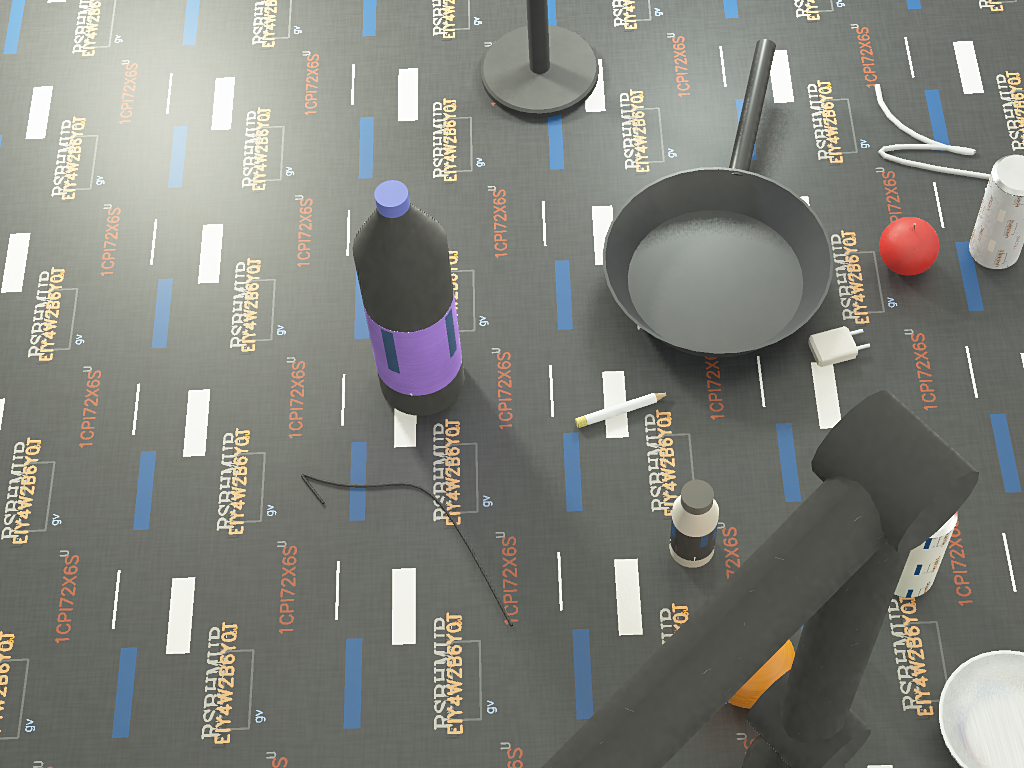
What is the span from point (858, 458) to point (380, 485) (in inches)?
29.86

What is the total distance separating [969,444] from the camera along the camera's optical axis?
5.604ft

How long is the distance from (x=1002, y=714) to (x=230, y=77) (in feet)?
3.660

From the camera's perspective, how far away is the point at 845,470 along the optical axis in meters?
1.041

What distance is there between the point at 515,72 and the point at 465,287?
0.296 meters

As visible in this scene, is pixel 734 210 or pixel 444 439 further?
pixel 734 210

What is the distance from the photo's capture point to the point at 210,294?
6.053 feet

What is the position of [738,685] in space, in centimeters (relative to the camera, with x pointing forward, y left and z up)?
(104.4, -13.8, -18.4)

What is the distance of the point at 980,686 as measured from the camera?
5.130ft

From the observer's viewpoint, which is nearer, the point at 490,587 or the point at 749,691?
the point at 749,691

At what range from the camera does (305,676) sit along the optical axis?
160.8 cm

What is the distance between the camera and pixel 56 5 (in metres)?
2.082

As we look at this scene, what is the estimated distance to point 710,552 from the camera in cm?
163.8

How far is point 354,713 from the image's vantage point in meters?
1.587

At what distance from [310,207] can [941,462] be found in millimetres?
1032

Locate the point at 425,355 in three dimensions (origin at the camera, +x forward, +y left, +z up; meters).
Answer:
(1.660, 0.084, 0.028)

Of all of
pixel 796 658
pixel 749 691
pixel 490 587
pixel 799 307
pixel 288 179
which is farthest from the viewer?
pixel 288 179

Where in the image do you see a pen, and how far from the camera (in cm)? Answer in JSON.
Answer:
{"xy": [618, 409], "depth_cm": 173.6}
